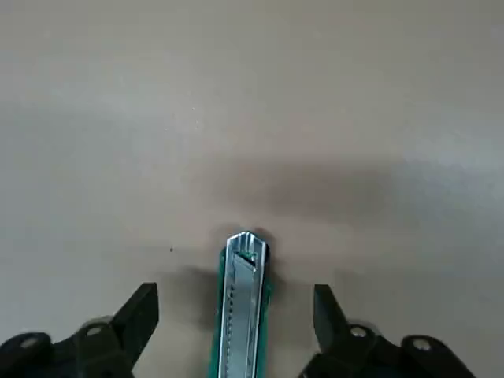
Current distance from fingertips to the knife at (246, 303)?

Distance is 1.3cm.

